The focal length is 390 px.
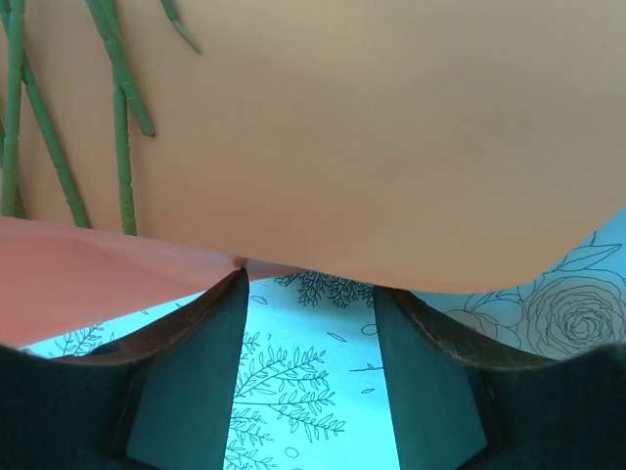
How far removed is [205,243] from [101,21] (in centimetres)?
10.2

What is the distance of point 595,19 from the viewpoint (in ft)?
0.384

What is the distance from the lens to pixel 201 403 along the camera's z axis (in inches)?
3.50

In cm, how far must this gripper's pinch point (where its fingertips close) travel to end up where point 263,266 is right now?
2.5

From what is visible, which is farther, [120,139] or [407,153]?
[120,139]

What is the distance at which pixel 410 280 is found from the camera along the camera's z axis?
0.475 ft

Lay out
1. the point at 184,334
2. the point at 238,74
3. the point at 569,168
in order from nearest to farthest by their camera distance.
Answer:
the point at 184,334 → the point at 569,168 → the point at 238,74

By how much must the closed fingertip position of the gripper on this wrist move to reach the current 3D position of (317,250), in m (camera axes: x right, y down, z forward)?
(0.003, -0.012, 0.005)

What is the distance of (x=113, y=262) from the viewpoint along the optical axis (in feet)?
0.595

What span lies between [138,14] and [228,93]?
0.051 metres

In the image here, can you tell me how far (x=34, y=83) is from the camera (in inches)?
6.91

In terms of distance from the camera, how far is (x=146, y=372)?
6.1 cm

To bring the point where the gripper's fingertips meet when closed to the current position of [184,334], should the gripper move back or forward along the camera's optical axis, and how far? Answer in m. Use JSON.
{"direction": "back", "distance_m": 0.063}

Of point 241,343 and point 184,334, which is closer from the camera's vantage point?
point 184,334

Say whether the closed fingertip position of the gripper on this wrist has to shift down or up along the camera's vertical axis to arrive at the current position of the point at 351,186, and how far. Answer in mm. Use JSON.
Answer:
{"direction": "up", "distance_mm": 37}

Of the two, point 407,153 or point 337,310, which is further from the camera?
point 337,310

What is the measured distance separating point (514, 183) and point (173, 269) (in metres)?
0.144

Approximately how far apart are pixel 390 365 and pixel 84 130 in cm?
16.5

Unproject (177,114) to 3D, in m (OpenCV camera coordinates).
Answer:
(-0.057, -0.050, 0.159)

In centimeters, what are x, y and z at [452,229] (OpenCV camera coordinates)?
(4.9, -0.1, 13.6)

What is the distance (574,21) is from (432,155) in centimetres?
5.7

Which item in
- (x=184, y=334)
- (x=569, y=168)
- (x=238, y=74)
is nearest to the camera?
(x=184, y=334)

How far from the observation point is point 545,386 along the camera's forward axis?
0.147 ft

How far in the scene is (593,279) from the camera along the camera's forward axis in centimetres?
13.1

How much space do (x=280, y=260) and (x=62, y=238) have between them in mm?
113

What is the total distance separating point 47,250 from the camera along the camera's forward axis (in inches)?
7.45

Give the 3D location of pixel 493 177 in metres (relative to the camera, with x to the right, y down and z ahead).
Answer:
(0.061, -0.019, 0.130)
